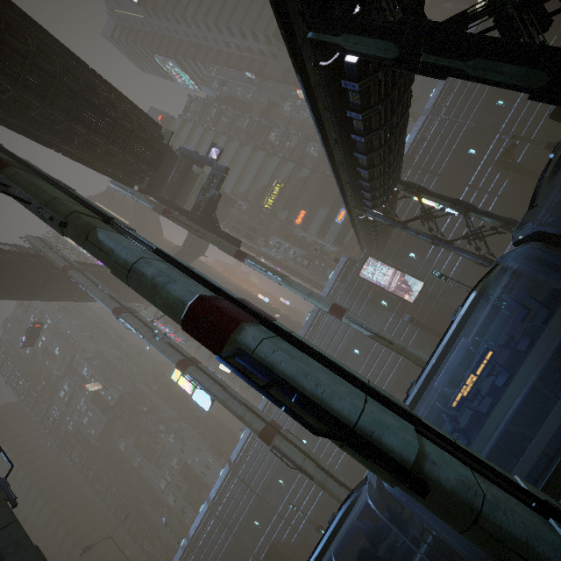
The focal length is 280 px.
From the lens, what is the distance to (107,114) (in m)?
18.6

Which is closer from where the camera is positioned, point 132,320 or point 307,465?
point 307,465

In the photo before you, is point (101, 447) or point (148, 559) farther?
point (101, 447)

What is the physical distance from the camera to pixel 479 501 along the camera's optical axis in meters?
3.78

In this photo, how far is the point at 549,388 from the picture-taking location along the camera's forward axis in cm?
873

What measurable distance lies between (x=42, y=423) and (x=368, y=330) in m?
81.0

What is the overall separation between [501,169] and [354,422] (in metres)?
34.7

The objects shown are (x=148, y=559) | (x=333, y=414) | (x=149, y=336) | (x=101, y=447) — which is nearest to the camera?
(x=333, y=414)

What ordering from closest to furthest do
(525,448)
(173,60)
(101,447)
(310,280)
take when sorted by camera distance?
(525,448)
(310,280)
(101,447)
(173,60)

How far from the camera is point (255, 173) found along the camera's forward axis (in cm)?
4900

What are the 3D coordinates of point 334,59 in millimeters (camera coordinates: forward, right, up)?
(7664, 1473, 6047)

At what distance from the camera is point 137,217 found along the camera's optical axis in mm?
66812

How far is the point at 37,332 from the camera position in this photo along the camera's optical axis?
42562 mm

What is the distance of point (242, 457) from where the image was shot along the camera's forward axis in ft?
115

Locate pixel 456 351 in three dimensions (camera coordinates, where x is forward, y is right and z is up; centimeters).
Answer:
(951, 596, -242)

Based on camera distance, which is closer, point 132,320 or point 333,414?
point 333,414

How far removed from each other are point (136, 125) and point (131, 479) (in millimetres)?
66541

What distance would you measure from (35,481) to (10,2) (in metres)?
94.2

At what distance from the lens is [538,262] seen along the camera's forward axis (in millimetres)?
8250

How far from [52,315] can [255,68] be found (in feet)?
244

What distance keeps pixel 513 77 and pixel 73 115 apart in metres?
21.5

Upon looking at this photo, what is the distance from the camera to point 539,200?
8.05 m

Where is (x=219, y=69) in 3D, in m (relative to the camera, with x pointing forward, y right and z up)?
(57.78, -12.55, 43.43)
